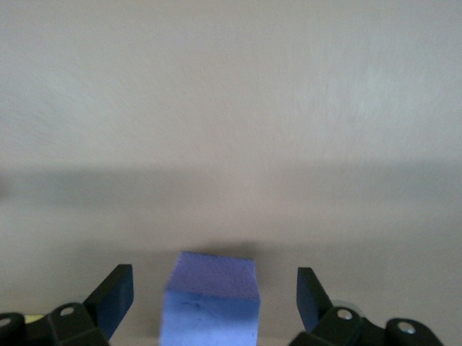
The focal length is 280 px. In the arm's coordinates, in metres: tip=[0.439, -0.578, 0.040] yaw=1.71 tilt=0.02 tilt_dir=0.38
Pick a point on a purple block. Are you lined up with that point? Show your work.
Purple block: pixel (209, 310)
Going straight down, the gripper lands at: (216, 273)
Offset right in the picture ≈ -0.003 m
Offset up in the picture ≈ -0.014 m
Picture right, in the arm's axes = (cos(yaw), sin(yaw)) = (cos(1.71), sin(1.71)) = (-0.139, 0.990)
Picture up, in the arm's axes = (-sin(yaw), cos(yaw)) = (-0.990, -0.139)
Move = offset right * picture right + offset up * picture up = -0.003 * (-0.139, 0.990) + (-0.014) * (-0.990, -0.139) = (0.014, -0.001) m
Goal = tip + move = (0.439, -0.578) + (0.014, -0.001) = (0.453, -0.579) m
Distance to move = sqrt(0.014^2 + (-0.001)^2) = 0.014 m
Lined up (within 0.02 m)? 0.014 < 0.02, so yes
